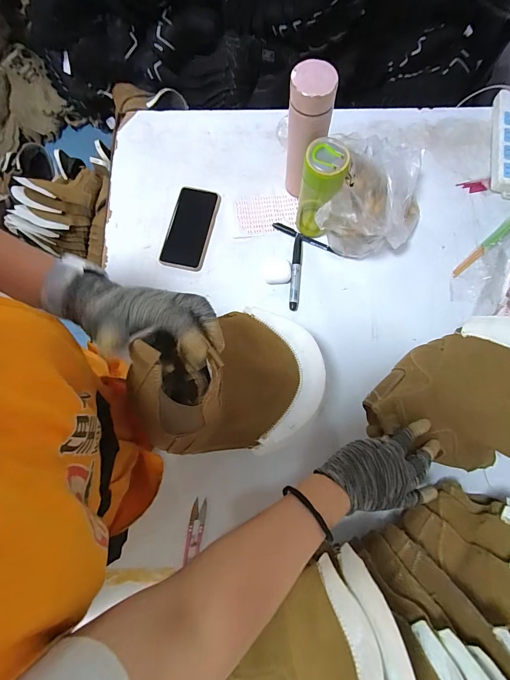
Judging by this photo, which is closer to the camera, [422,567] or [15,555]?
[15,555]

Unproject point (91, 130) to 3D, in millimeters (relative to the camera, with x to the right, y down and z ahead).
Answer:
(-825, -1084, 1676)

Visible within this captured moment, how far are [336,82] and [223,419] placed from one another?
468mm

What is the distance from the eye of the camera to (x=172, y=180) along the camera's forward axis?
25.66 inches

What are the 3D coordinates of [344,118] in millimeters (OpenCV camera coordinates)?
(199, -490, 675)

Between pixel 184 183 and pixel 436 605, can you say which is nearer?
pixel 436 605

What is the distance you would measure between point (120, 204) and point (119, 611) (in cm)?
62.9

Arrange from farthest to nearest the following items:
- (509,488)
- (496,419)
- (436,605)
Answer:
(509,488)
(496,419)
(436,605)

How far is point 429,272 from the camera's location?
597 mm

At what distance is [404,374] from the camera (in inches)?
20.34

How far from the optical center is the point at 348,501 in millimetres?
402

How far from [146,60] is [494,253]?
55.56 inches

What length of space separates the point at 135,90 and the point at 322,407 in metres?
1.413

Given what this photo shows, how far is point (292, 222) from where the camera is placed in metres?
0.625

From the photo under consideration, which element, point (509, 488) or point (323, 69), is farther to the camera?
point (509, 488)

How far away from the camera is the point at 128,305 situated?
1.063 feet

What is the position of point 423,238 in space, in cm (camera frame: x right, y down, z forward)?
(32.9, -20.2, 60.9)

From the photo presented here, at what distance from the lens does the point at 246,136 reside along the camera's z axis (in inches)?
26.24

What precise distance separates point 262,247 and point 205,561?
48.7cm

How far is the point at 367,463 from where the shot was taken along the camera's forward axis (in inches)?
16.59

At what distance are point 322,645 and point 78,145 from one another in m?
2.134

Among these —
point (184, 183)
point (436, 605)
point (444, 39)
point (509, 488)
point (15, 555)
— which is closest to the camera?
point (15, 555)

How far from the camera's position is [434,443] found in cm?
46.9
